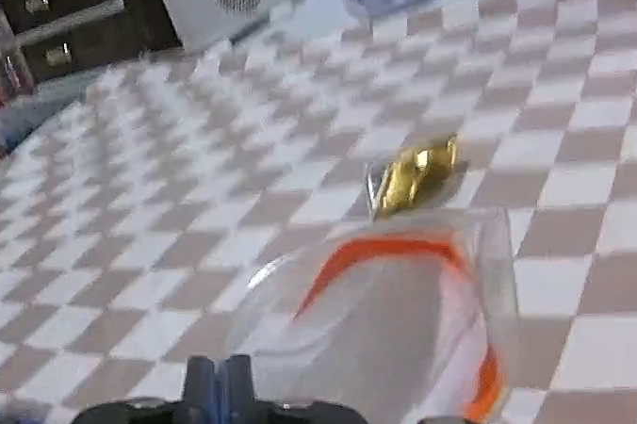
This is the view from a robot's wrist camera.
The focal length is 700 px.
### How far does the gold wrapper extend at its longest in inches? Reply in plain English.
The actual length of the gold wrapper is close to 2.1 inches.

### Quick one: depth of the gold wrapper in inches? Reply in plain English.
The distance between the lens and the gold wrapper is 14.4 inches.

